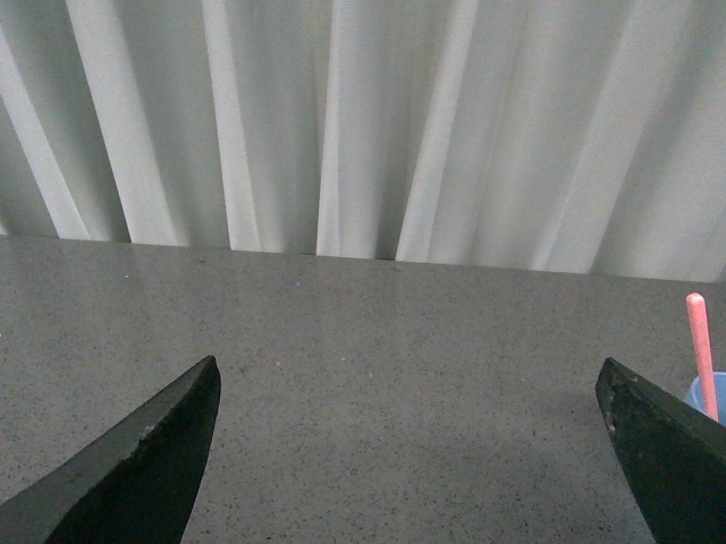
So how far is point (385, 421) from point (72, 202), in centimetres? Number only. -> 56
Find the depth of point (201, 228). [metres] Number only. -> 0.70
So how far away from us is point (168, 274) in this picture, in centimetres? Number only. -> 63
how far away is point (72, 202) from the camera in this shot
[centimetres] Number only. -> 65
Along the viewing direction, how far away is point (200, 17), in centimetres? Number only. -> 53
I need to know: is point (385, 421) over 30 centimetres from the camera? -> yes
